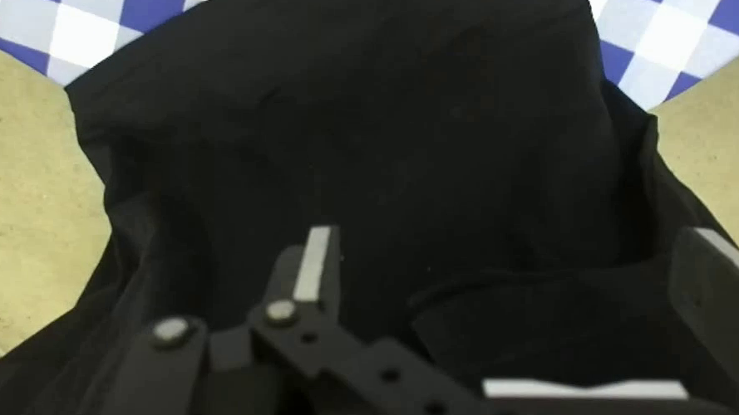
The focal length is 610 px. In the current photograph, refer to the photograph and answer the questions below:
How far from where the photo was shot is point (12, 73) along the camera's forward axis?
135.0cm

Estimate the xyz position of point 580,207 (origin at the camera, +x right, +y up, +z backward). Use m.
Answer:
(0.109, 0.000, -0.311)

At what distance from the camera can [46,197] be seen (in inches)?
58.19

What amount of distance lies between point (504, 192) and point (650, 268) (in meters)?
0.105

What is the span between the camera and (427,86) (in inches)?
16.38

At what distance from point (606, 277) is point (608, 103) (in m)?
0.206

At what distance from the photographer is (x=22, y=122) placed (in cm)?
139.9

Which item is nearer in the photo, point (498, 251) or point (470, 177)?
point (498, 251)

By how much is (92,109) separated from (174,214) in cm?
17.2

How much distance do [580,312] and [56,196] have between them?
151.5cm

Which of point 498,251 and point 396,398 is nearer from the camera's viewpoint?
point 396,398

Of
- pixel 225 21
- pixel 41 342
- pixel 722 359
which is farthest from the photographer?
pixel 225 21

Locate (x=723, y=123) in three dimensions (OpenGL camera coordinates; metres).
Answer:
(0.821, 0.196, -1.383)

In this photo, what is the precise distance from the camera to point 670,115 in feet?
4.481

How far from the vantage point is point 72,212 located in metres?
1.497

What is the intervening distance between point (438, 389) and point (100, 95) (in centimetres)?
49.1

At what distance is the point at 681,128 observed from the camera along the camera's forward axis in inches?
54.32

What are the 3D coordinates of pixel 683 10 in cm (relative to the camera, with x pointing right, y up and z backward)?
(25.4, 16.0, -48.0)

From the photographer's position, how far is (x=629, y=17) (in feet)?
1.583

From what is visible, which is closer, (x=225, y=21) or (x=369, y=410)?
(x=369, y=410)

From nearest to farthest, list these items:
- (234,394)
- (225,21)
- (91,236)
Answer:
(234,394)
(225,21)
(91,236)

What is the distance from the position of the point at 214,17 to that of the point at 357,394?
0.437 m

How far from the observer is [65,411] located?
0.292 meters
